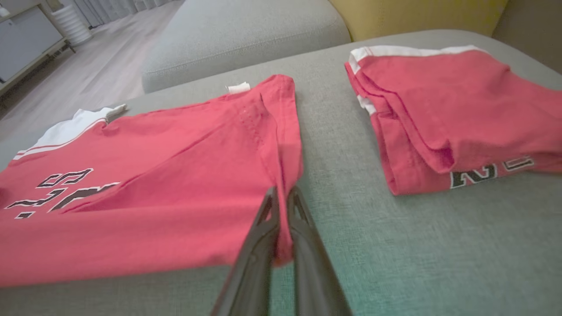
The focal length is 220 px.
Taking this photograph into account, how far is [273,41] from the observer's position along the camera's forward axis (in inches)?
19.89

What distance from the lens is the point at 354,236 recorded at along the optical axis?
0.150 m

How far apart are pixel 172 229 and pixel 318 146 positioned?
0.451 ft

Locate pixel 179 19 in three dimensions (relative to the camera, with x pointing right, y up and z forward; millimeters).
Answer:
(-324, 495, 671)

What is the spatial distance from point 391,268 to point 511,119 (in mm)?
118

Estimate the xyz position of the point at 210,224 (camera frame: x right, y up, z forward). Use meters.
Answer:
(-0.047, -0.033, 0.145)

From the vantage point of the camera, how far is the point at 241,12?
575 mm

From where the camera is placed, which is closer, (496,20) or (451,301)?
(451,301)

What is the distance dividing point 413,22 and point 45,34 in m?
3.186

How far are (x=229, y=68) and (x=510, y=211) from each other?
1.812 feet

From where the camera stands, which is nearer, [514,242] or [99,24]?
[514,242]

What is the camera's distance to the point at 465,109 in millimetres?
140

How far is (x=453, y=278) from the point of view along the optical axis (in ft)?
0.418

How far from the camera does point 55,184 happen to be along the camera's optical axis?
0.695 ft

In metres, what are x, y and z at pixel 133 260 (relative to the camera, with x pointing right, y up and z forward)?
(-0.098, -0.057, 0.141)

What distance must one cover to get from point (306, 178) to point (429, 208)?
0.092 m

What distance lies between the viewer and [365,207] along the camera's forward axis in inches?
6.31

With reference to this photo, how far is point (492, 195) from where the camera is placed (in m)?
0.150

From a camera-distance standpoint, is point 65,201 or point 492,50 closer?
point 65,201

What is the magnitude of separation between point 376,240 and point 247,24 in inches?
23.27

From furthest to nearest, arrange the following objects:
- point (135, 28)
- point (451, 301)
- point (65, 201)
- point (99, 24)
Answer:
1. point (99, 24)
2. point (135, 28)
3. point (65, 201)
4. point (451, 301)

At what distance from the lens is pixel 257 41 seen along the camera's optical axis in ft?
1.663

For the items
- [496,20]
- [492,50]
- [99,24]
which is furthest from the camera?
[99,24]
